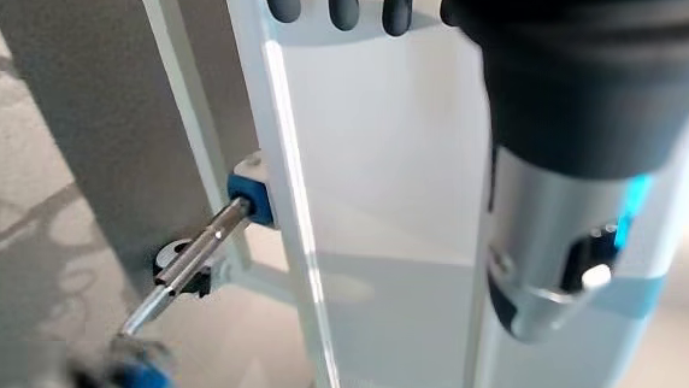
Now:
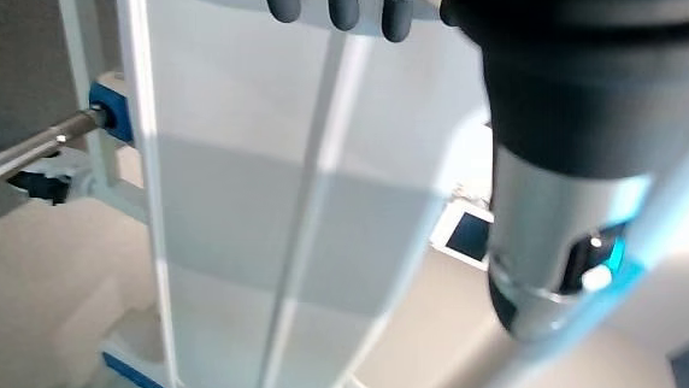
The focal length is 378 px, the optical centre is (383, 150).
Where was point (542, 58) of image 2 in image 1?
on the gripper
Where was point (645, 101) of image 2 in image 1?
on the gripper
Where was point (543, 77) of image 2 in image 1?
on the gripper
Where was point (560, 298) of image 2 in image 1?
on the gripper
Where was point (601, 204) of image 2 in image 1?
on the gripper
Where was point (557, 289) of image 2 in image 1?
on the gripper
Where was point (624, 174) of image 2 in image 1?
on the gripper
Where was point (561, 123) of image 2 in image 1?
on the gripper
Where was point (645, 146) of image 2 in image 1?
on the gripper
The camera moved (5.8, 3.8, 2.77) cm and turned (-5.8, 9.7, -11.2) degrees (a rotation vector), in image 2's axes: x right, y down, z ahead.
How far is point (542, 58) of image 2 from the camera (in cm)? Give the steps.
Same point in image 1: it moves with the camera, so can't triangulate
Estimated depth: about 5.6 cm
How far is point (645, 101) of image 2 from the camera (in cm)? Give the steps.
Same point in image 1: it moves with the camera, so can't triangulate
Estimated depth: about 5.5 cm
